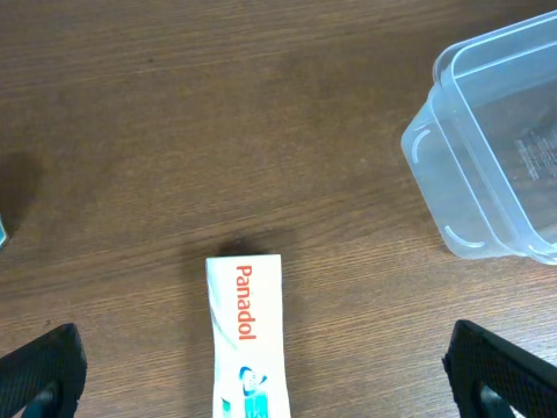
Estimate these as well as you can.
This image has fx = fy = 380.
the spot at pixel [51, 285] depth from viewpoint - 26.9 cm.
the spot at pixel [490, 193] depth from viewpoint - 19.3 cm.
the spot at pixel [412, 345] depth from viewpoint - 27.0 cm.
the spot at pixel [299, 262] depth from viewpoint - 28.1 cm.
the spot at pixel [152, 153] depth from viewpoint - 29.7 cm.
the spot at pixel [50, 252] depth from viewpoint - 27.5 cm.
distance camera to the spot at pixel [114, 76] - 31.3 cm.
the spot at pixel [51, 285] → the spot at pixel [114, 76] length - 17.5 cm.
